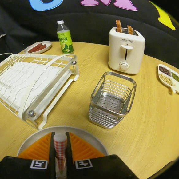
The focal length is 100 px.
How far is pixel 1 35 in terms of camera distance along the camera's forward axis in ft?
1.922

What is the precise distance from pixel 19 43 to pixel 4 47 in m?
0.175

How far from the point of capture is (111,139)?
0.681 feet

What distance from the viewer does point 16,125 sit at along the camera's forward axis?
0.702 ft

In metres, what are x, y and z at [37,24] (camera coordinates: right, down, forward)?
(-0.369, -0.635, 0.587)

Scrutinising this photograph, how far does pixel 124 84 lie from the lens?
0.335 m

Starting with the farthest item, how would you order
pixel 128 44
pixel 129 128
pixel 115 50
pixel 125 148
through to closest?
pixel 115 50
pixel 128 44
pixel 129 128
pixel 125 148

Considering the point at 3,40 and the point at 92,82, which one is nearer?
the point at 92,82

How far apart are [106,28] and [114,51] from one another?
368 mm

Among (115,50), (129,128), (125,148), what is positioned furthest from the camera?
(115,50)

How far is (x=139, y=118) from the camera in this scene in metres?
0.244

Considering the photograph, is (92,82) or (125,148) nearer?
(125,148)

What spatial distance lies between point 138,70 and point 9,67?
62.9 cm

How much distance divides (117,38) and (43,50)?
1.421 ft

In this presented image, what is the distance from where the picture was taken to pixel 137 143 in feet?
0.643

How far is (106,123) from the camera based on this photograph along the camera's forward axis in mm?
206

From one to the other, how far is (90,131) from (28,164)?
18.8cm

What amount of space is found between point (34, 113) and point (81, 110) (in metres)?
0.129

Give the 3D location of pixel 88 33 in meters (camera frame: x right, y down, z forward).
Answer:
(0.025, -0.440, 0.592)

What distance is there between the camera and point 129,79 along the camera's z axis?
214 millimetres

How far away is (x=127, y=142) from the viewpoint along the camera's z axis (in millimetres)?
200

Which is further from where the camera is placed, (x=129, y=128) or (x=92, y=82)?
(x=92, y=82)

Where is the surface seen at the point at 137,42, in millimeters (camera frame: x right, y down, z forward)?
(160, -162, 256)
